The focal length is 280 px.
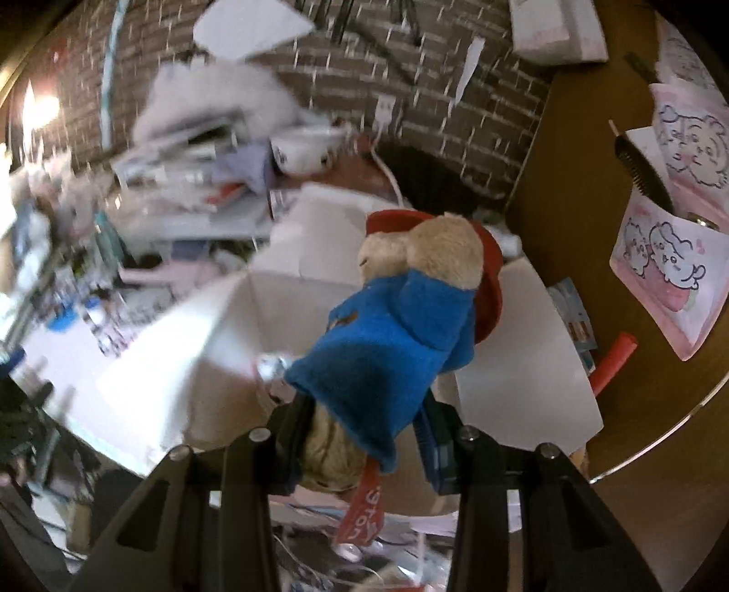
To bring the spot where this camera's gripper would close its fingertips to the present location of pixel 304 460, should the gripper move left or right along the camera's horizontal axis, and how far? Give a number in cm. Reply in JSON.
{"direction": "left", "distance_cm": 2.1}

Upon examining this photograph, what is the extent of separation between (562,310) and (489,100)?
500 millimetres

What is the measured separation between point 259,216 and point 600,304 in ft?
1.636

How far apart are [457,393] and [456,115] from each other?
0.628 metres

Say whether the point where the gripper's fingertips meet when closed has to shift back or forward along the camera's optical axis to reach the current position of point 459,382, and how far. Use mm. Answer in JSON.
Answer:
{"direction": "forward", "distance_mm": 23}

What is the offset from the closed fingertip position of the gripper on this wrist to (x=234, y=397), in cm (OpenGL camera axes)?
(-8.9, -2.4, -3.8)

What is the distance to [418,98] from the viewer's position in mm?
485

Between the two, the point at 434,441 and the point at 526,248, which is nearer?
the point at 434,441

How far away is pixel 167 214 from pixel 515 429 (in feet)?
1.617

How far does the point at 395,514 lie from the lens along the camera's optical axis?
0.347 feet

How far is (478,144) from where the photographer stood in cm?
54.4

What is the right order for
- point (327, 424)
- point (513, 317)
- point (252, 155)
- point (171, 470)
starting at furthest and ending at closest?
point (252, 155) > point (513, 317) > point (327, 424) > point (171, 470)

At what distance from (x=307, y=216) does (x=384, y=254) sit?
172 millimetres

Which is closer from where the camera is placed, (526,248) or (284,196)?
(284,196)

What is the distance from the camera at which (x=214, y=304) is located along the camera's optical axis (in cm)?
17.5

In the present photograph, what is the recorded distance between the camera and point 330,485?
82 millimetres

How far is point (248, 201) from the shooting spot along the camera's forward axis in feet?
1.256

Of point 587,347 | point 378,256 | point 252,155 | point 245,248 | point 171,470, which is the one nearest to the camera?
point 171,470

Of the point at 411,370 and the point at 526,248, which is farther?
the point at 526,248

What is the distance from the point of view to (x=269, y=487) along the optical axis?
0.062 meters

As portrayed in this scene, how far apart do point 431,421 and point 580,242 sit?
0.436m

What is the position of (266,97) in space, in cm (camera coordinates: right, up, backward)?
(-17.6, 37.9, -36.9)

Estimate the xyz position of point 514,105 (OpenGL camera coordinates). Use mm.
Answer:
(356, 483, -458)

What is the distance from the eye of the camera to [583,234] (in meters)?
0.331

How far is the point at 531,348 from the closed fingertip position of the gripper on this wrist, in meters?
0.091

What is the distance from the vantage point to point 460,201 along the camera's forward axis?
0.450 meters

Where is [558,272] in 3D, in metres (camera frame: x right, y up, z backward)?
(0.333, 0.063, -0.391)
